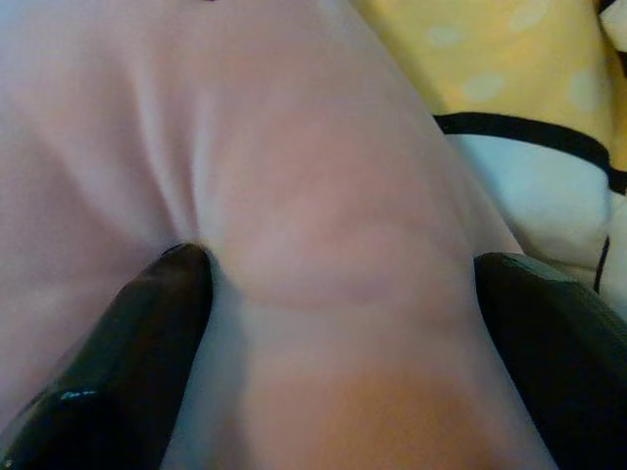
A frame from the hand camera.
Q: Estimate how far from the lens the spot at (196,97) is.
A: Roughly 92 millimeters
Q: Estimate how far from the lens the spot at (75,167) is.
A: Roughly 92 millimeters
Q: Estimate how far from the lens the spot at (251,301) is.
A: Roughly 88 millimeters
